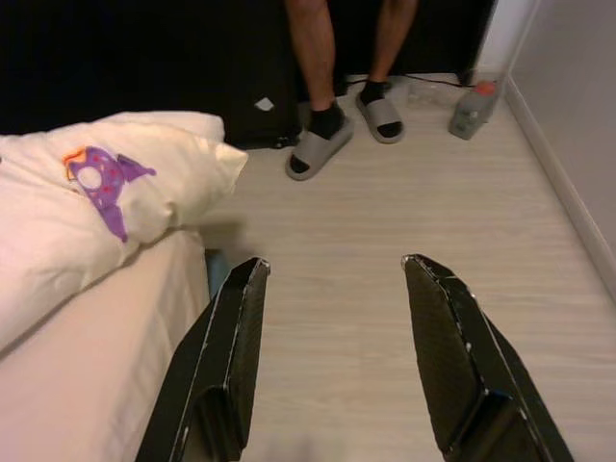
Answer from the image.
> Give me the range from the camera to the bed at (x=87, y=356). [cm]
46.6 centimeters
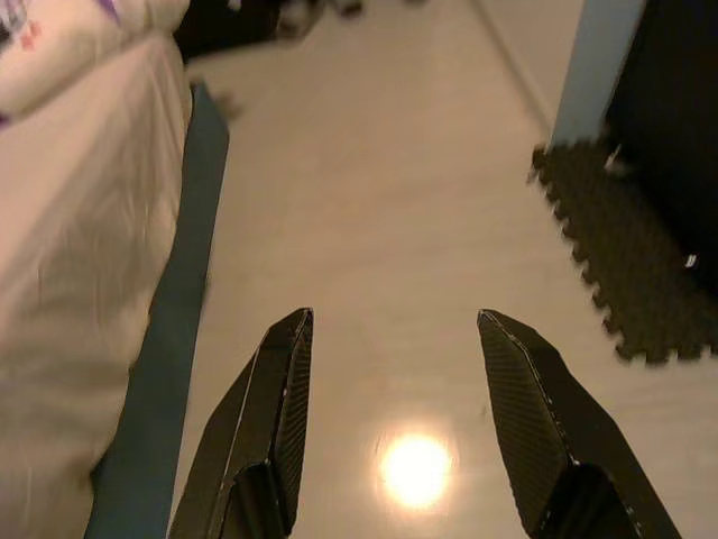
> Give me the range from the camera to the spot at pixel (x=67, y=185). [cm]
70.4 centimeters
